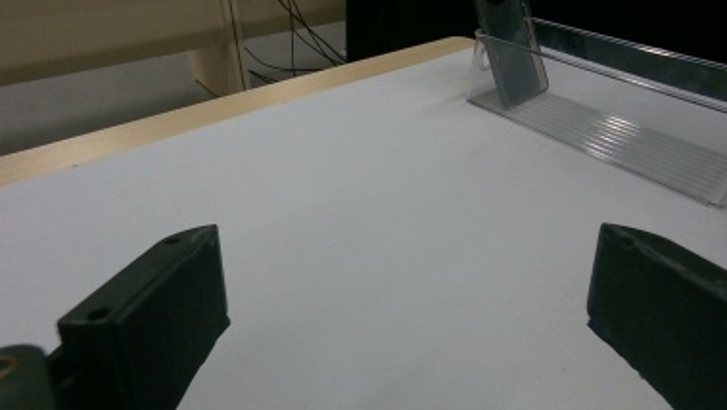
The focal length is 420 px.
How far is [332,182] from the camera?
0.335 m

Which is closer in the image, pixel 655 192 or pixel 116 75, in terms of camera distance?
pixel 655 192

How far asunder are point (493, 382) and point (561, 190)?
0.191m

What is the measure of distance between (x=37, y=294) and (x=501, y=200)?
310mm

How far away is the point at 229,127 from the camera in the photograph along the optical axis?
402mm

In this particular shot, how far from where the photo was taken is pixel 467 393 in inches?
7.85

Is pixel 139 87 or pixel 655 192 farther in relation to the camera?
pixel 139 87

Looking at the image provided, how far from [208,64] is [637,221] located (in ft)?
6.487

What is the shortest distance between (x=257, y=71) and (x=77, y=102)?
0.814 meters

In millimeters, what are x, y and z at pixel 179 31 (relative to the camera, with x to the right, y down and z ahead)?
(-666, -628, 1530)

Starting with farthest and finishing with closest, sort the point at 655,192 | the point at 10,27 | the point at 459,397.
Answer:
the point at 10,27
the point at 655,192
the point at 459,397

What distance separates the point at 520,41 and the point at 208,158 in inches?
13.39

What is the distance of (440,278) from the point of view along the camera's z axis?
0.258m

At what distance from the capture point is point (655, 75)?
0.380 meters

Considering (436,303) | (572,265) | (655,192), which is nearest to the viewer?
(436,303)

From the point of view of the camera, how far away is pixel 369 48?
1650 mm

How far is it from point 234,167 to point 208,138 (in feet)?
0.194

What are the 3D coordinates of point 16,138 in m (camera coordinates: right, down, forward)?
(-1.341, -0.255, 1.637)

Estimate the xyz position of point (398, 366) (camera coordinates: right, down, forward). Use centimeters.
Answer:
(1.8, 8.3, 21.0)

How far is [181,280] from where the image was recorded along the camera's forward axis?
74 millimetres

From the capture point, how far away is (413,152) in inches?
14.76

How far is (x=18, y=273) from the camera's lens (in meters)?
0.252

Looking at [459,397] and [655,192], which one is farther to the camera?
[655,192]
